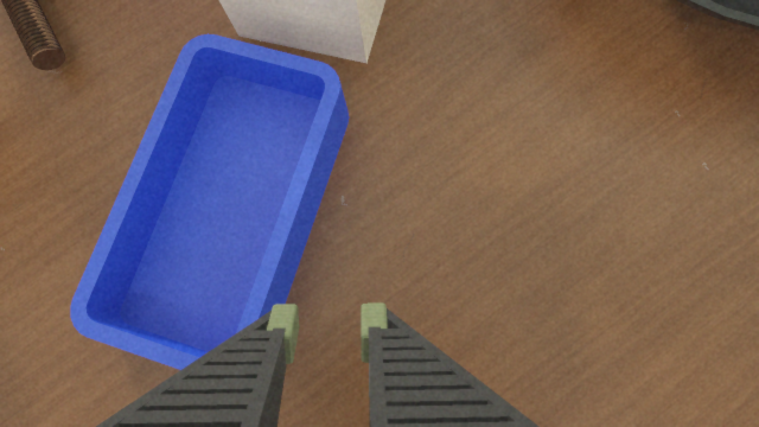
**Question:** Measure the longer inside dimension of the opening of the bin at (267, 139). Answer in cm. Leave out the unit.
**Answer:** 9.5

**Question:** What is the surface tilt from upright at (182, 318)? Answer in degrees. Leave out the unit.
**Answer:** 90

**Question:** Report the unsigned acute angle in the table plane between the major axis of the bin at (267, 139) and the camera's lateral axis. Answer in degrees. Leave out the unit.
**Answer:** 73

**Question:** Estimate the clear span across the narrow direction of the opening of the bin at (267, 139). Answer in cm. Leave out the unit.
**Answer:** 4.7

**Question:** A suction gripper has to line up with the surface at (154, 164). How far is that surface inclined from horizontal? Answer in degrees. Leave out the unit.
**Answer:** 89

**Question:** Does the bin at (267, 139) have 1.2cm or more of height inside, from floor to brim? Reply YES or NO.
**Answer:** YES

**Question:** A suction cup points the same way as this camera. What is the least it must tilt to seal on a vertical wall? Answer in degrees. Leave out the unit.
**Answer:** 75

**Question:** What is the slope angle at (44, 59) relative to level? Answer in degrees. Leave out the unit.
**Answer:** 90

